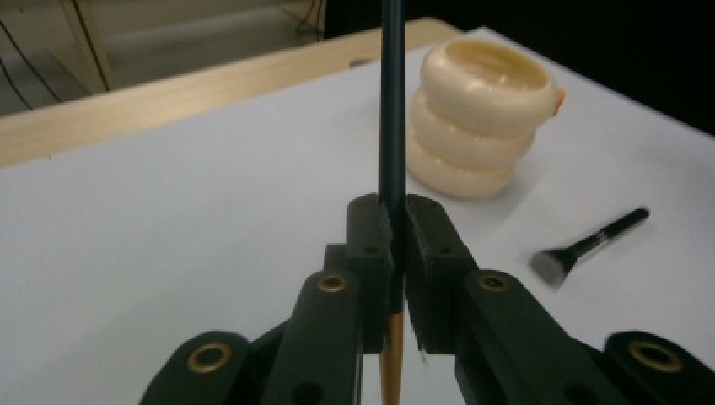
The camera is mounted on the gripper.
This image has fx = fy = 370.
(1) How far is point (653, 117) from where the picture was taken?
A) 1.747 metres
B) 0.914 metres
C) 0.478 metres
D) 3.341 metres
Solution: C
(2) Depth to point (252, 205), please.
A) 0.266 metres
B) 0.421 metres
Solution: A
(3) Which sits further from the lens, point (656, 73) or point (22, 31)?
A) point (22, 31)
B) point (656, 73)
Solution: A
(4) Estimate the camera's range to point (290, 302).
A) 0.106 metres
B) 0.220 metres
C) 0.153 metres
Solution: B
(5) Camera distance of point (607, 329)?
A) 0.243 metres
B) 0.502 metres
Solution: A
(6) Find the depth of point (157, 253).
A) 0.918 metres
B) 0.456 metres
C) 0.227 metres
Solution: C
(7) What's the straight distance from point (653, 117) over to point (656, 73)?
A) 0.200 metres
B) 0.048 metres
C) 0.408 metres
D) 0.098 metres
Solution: C
